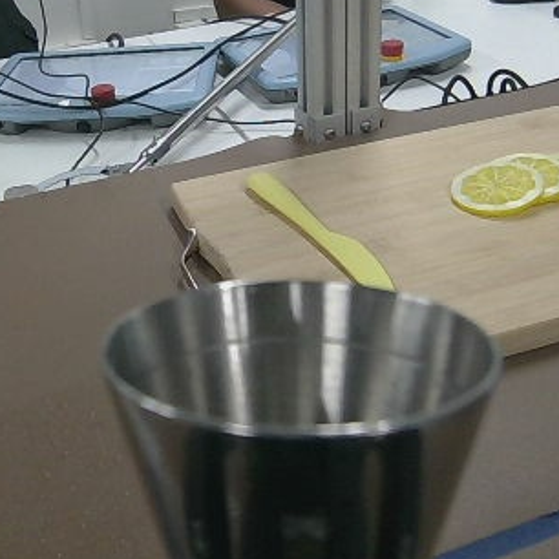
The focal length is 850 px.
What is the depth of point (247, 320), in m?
0.222
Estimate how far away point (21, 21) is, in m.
1.445
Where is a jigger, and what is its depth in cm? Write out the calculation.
Pixel: (305, 486)
Edges: (128, 439), (472, 439)
Apparent span = 472 - 128 = 344 px
Real span ~ 7.2 cm
Depth = focal length * real span / apparent span = 850 * 7.2 / 344 = 17.8 cm
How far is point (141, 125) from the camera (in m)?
1.002
